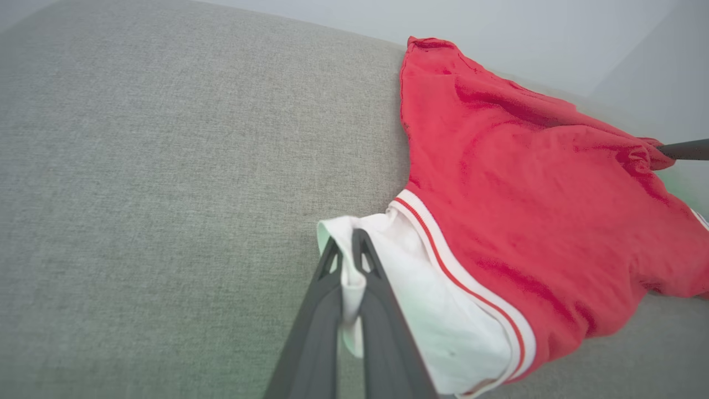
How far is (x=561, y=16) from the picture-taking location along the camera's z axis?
50.4cm

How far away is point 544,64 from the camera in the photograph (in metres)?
0.581

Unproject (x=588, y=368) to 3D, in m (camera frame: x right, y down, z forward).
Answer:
(0.152, 0.113, 0.165)

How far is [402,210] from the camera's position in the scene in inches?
6.55

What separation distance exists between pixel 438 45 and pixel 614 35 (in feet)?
1.713

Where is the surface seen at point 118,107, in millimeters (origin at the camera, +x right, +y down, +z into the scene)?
(-167, -61, 190)

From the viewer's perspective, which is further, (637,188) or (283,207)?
(637,188)

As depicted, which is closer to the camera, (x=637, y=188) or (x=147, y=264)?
(x=147, y=264)

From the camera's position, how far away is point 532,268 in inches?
6.79

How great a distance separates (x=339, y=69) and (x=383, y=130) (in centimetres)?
9.0

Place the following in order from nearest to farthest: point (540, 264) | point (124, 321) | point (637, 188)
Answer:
point (124, 321), point (540, 264), point (637, 188)

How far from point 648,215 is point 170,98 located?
0.425 metres

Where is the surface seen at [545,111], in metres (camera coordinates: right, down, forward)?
(0.201, -0.083, 0.276)

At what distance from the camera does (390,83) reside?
10.59 inches

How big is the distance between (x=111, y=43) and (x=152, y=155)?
6.13 inches

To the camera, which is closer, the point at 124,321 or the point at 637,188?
the point at 124,321

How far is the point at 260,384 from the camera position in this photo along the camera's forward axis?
131 mm

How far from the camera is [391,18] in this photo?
48.8 centimetres

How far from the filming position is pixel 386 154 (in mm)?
210

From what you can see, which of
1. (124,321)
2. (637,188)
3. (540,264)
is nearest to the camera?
(124,321)

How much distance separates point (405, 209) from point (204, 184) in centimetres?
12.5

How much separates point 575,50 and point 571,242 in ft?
1.920

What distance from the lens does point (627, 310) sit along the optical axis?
0.580ft
